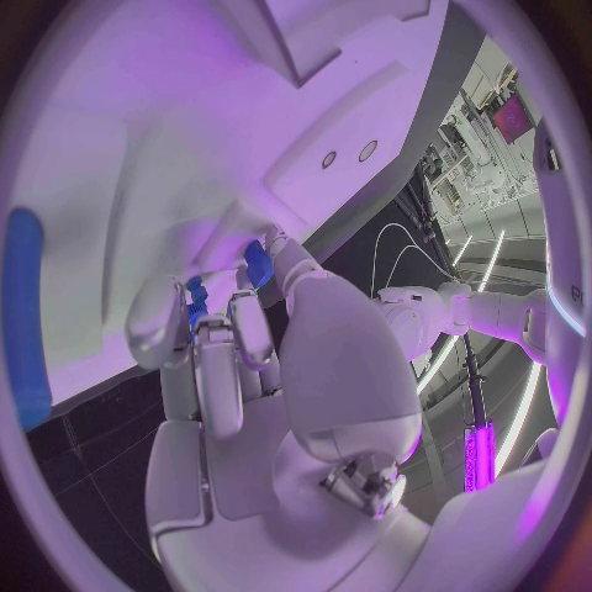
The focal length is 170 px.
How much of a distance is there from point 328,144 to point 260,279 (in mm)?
90

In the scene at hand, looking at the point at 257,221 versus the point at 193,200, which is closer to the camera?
the point at 193,200

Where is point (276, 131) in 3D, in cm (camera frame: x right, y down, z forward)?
(-0.7, -6.7, 6.9)

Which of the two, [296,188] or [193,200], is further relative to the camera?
[296,188]

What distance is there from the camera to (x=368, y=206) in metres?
0.34

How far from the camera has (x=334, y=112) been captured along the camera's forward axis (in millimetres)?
71

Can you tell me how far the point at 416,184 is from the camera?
51.5cm

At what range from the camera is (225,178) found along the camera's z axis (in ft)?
0.24

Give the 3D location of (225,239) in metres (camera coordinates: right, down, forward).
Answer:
(-0.044, -0.030, 0.105)

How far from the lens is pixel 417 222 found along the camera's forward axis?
538 mm

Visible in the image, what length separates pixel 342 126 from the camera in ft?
0.26

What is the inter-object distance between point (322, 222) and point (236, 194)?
0.519ft

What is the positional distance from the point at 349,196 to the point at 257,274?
15.8 cm

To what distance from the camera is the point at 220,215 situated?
9.1 cm

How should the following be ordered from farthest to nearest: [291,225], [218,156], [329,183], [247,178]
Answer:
[291,225]
[329,183]
[247,178]
[218,156]

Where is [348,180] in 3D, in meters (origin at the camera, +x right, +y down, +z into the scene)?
(0.060, -0.095, 0.151)

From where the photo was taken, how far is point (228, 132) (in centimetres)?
5.4

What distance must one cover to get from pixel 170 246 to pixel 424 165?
80.5 cm

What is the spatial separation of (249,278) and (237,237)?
0.094ft

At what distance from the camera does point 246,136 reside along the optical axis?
6.1 cm

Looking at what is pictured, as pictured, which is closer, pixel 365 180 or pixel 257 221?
pixel 257 221

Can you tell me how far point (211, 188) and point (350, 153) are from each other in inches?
4.17

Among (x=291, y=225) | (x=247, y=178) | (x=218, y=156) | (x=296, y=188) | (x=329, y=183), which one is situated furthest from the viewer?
(x=291, y=225)
